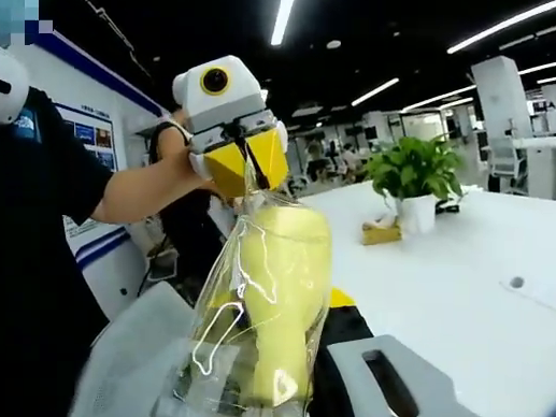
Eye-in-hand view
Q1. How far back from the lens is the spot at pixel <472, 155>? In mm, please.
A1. It's about 3466 millimeters away.

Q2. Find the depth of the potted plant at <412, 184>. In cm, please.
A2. About 60.9 centimeters from the camera.

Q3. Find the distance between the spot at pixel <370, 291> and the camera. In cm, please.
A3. I'd say 46.1 centimeters.

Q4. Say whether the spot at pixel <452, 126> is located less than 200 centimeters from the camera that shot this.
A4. No

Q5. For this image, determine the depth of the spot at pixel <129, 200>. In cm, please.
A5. It's 31.0 centimeters away.

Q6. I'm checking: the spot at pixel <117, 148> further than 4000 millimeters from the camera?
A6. No

